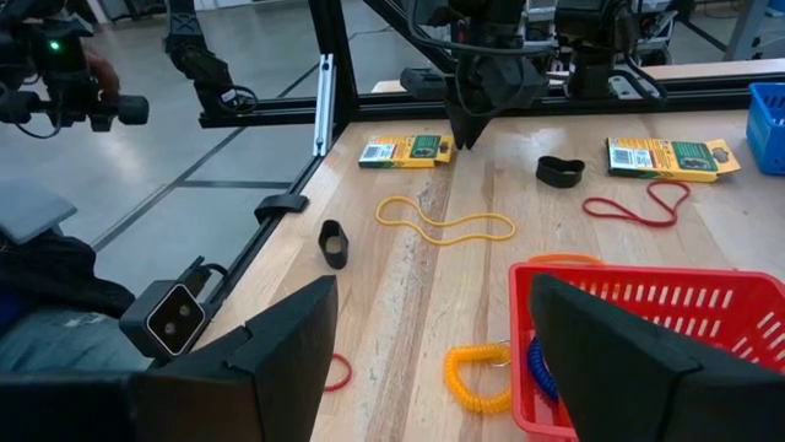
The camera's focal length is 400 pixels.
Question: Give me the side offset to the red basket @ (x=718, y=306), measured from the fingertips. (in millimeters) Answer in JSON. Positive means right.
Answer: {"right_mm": 195}

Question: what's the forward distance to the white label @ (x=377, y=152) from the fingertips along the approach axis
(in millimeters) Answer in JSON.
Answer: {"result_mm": 433}

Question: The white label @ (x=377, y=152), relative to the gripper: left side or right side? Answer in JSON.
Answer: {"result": "left"}

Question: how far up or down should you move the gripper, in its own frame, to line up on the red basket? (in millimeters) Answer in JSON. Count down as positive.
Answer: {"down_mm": 82}

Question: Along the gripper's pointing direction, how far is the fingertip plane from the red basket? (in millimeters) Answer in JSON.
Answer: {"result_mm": 120}

